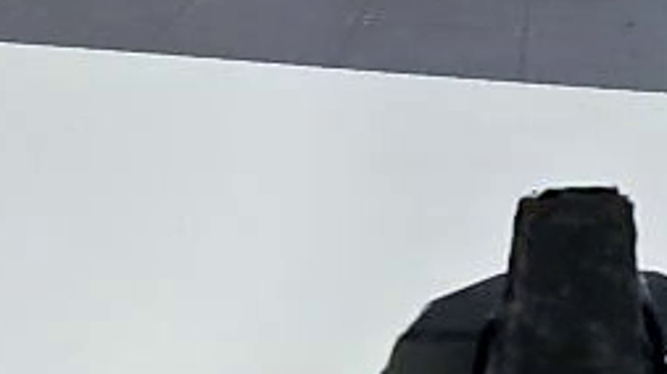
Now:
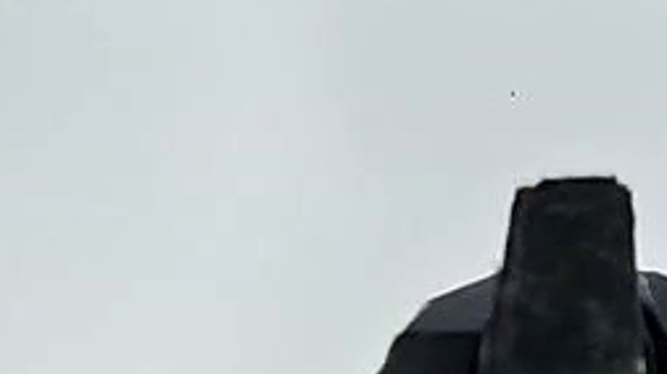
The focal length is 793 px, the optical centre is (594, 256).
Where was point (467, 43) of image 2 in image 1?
[493, 144]
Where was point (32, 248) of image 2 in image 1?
[86, 339]
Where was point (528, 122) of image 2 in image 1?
hidden
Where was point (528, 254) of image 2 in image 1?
on the gripper
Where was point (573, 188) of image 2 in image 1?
on the gripper
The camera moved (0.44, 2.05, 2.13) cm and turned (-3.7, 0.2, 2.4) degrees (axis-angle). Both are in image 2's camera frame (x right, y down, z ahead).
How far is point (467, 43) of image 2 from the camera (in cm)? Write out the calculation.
Same point in image 1: (493, 144)
Lens distortion: small
Without the rotation = (493, 144) rotated by (3.7, -0.2, -2.4) degrees = (483, 96)
Parallax in y = 96 - 43 = 53 px
Pixels from centre = 96 - 256 = -160 px
Depth = (focal length · move down - pixels from centre · move ahead) / parallax = (793 · 2.05 - (-160) · 2.13) / 53 = (1625.65 - (-340.8)) / 53 = 1966.45 / 53 = 37.1 cm
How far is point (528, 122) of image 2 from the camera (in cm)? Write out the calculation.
Same point in image 1: hidden, so can't triangulate
Estimated depth ≈ 33.3 cm
